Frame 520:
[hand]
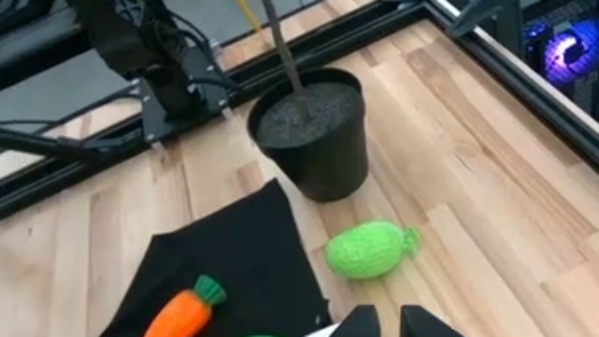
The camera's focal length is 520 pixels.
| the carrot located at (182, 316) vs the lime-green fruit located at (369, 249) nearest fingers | lime-green fruit |
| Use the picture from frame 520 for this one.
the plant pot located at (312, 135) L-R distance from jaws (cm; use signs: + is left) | 3.9 |
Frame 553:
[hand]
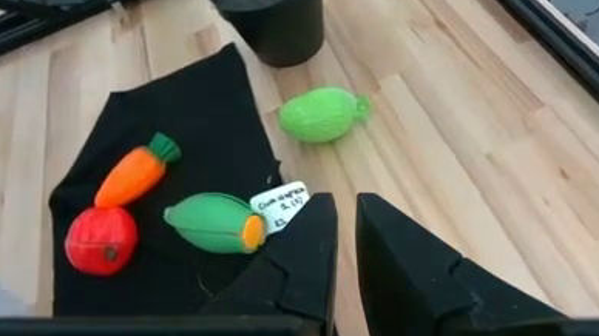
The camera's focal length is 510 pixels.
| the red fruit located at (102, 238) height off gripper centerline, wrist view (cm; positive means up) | -17.8 |
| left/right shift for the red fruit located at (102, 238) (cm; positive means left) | 17.7 |
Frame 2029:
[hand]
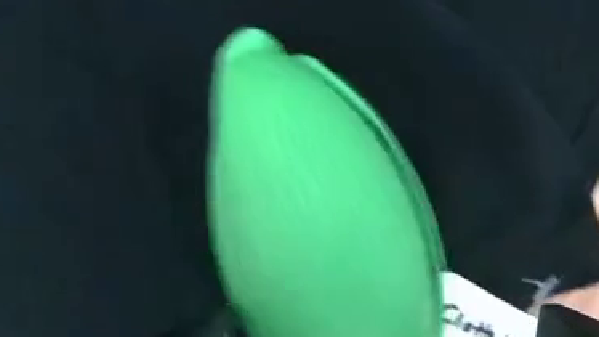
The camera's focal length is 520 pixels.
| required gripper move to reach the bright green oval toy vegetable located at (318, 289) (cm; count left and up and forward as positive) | 1.6, 0.7, 0.3 |
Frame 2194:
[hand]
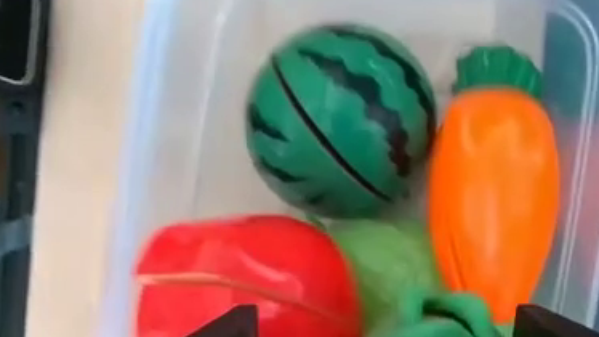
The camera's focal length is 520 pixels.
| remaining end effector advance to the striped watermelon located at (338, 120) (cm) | 3.6 |
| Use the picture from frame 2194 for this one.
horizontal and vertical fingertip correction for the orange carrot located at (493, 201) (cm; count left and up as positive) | -2.3, 2.2 |
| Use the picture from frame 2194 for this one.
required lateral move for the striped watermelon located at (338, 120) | left |
